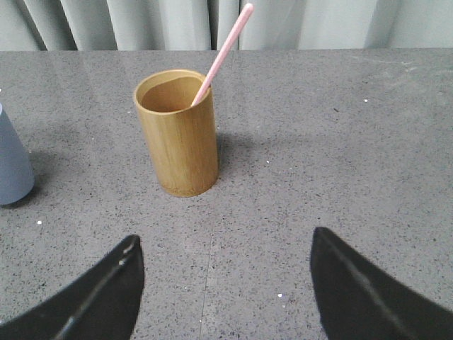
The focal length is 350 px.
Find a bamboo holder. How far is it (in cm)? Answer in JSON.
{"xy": [178, 130], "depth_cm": 34.6}
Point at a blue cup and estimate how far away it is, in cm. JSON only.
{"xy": [16, 171], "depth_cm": 39.5}
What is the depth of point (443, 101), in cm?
53.9
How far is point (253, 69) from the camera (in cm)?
63.1
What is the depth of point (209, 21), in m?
0.670
